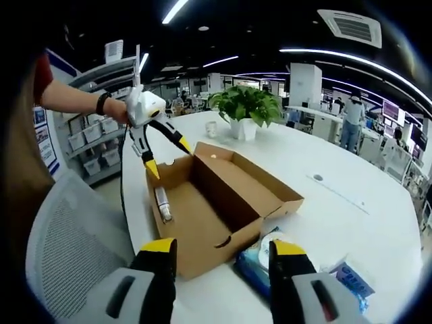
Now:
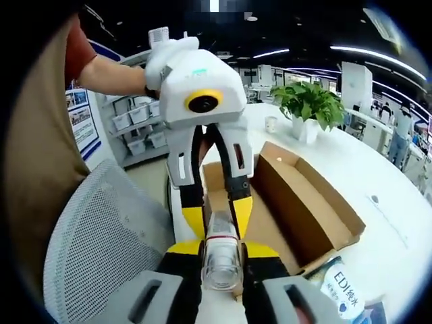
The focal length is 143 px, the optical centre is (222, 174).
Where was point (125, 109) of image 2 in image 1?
[79, 127]
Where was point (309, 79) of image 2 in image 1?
[258, 83]
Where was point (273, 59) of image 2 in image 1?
[223, 66]
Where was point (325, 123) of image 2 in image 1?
[260, 119]
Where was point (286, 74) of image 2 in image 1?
[235, 80]
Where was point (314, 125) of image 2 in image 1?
[250, 123]
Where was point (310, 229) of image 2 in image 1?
[238, 205]
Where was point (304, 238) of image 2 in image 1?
[237, 215]
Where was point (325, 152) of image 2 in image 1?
[264, 146]
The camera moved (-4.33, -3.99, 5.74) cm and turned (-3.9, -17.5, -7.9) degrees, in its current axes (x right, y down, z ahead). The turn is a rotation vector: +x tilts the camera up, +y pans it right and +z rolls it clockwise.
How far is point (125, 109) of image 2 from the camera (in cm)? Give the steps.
In image 1: (79, 127)
Lens distortion: too large to triangulate
Estimated depth ~ 209.3 cm
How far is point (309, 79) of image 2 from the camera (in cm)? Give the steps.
In image 1: (258, 83)
Lens distortion: too large to triangulate
Estimated depth ~ 440.4 cm
